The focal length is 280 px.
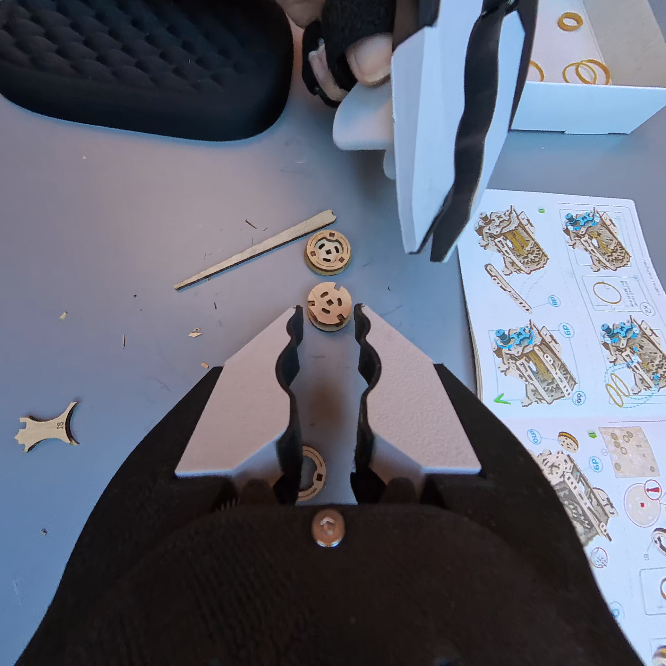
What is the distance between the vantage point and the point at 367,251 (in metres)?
0.177

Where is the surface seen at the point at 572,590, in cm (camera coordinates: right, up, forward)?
(3.9, -4.2, 4.6)

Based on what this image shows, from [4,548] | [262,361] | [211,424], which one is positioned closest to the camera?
[211,424]

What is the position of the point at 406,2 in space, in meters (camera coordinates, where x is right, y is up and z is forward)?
(0.022, 0.100, 0.085)

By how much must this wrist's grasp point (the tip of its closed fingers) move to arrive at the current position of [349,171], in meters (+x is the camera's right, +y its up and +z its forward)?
(0.013, 0.096, 0.035)

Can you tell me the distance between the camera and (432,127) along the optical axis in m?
0.093

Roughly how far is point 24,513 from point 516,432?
9.81 inches

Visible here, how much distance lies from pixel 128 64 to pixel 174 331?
16.2 centimetres

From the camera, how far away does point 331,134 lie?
19.3 cm

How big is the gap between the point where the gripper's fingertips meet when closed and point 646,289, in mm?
217

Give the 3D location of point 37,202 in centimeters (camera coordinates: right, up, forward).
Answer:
(-17.0, 7.5, 16.1)

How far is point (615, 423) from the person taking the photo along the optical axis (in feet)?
0.539

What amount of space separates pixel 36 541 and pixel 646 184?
17.10 inches

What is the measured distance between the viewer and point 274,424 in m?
0.074

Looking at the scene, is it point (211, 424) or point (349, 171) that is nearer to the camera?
point (211, 424)

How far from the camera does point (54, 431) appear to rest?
135mm

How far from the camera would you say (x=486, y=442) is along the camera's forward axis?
6.9 centimetres

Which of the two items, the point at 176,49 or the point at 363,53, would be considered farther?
the point at 176,49

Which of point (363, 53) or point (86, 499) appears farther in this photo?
point (86, 499)

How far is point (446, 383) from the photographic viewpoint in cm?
8.7

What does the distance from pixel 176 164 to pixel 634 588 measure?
0.352 metres

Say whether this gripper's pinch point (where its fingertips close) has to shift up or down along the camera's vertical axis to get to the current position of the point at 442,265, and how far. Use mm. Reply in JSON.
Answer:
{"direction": "up", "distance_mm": 30}

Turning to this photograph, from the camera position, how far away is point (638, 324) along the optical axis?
0.588 feet

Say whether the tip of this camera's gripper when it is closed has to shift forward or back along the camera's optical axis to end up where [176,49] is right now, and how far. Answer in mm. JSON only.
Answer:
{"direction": "forward", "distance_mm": 20}

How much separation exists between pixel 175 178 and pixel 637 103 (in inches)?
12.54

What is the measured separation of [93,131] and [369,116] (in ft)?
0.586

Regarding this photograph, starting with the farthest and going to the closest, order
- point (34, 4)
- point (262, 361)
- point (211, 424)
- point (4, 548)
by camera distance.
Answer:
1. point (34, 4)
2. point (4, 548)
3. point (262, 361)
4. point (211, 424)
